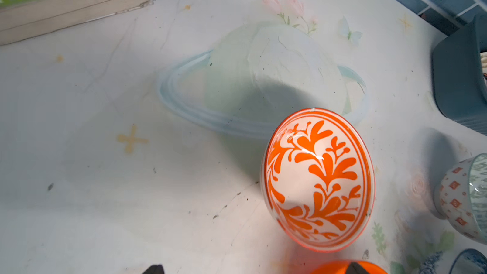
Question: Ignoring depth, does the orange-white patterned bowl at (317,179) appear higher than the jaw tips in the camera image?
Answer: Yes

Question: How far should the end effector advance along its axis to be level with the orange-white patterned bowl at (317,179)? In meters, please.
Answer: 0.121 meters

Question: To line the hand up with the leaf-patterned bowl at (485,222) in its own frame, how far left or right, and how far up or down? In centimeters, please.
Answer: 34.7 centimeters right, 13.7 centimeters down

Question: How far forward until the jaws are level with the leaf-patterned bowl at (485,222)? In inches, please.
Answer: 6.4 inches

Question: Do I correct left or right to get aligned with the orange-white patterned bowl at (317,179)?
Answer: Right

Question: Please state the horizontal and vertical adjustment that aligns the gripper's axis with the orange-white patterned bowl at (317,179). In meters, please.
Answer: 0.069 meters right, 0.038 meters down

